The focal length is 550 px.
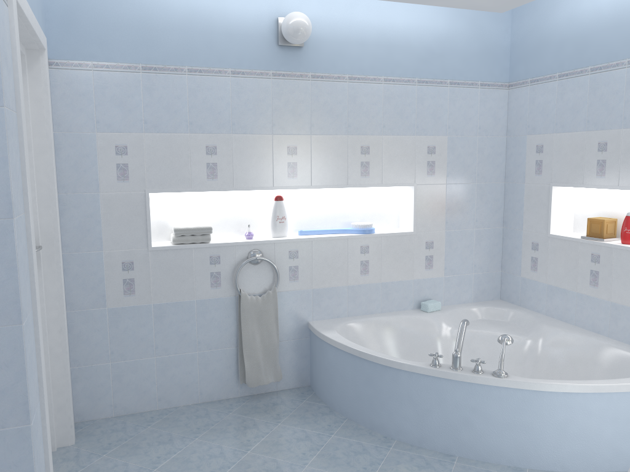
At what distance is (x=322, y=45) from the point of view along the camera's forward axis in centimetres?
341

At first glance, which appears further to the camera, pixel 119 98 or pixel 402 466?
pixel 119 98

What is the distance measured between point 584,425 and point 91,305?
105 inches

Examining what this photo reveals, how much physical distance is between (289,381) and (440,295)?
125cm

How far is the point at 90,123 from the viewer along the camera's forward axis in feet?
9.87

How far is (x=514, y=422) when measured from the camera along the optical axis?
266 centimetres

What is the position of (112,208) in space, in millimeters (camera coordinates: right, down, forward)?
(-1149, -159, 3102)

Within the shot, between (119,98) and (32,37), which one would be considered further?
(119,98)

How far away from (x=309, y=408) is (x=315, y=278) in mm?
819

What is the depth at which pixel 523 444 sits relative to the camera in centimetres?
266

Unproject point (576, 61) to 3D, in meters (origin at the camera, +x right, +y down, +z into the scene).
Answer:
(1.61, -1.08, 3.35)

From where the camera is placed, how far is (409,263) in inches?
151

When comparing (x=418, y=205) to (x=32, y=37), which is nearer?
(x=32, y=37)

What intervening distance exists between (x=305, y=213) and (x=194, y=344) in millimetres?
1123

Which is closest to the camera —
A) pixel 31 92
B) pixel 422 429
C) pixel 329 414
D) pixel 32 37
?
pixel 32 37

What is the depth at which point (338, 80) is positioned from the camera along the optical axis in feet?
11.4

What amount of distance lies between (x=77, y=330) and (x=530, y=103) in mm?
3240

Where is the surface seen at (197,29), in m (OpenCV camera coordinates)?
(-0.68, -1.19, 3.14)

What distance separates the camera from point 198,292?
333cm

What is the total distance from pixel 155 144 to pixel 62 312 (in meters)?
1.05

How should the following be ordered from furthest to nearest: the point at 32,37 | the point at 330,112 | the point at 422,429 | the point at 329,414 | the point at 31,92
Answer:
the point at 330,112 → the point at 329,414 → the point at 422,429 → the point at 31,92 → the point at 32,37

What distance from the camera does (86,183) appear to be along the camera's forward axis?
3.04 m

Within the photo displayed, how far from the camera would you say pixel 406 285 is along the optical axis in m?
3.84
